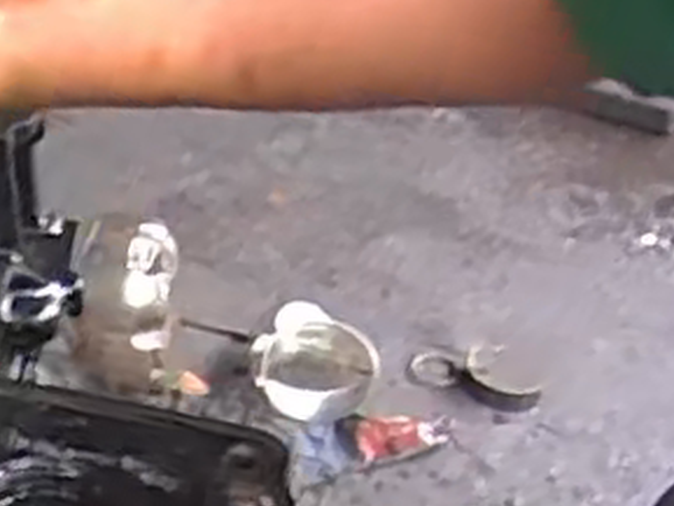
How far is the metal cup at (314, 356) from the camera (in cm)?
113.2
